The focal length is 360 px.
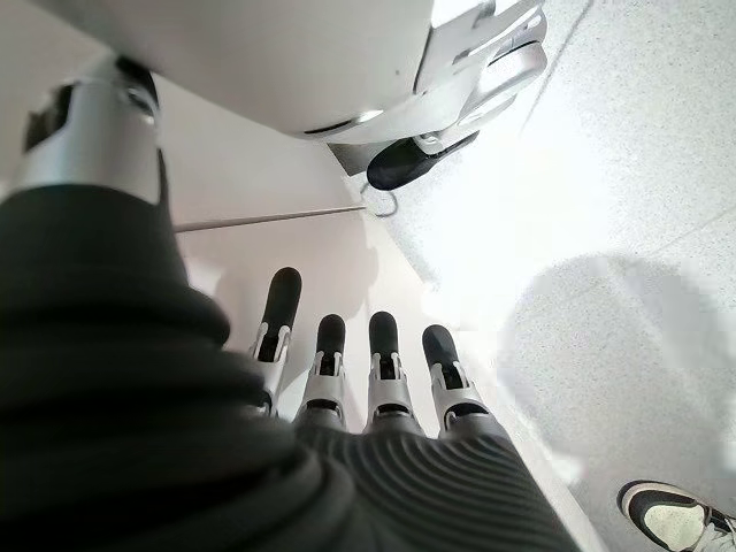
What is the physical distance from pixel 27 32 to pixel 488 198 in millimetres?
535

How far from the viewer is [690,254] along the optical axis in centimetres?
50.8

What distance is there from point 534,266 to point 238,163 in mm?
488

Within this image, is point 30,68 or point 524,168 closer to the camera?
point 30,68

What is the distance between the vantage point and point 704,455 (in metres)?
0.545

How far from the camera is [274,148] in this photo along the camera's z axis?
30.8cm

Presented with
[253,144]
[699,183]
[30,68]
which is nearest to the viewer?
[30,68]

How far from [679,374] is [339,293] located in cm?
59.1

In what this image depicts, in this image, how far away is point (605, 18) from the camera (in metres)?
0.486

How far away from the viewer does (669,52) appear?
478 millimetres

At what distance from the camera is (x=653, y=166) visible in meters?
0.500

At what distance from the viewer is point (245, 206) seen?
0.198m

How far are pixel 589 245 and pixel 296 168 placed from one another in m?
0.455

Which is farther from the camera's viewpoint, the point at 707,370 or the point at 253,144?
the point at 707,370

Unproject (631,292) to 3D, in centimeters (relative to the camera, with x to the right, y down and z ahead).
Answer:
(41.3, 5.3, 53.0)

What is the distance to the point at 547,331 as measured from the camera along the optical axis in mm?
565

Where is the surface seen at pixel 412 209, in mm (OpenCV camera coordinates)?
(111, -74, 581)

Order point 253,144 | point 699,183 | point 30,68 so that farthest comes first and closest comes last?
1. point 699,183
2. point 253,144
3. point 30,68

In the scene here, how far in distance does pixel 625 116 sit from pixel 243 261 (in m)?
0.572

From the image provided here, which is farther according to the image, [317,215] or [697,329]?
[697,329]

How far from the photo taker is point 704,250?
0.503 metres

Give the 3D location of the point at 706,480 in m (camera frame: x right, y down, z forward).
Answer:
(0.543, 0.336, 0.550)

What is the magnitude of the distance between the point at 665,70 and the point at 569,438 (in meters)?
0.544
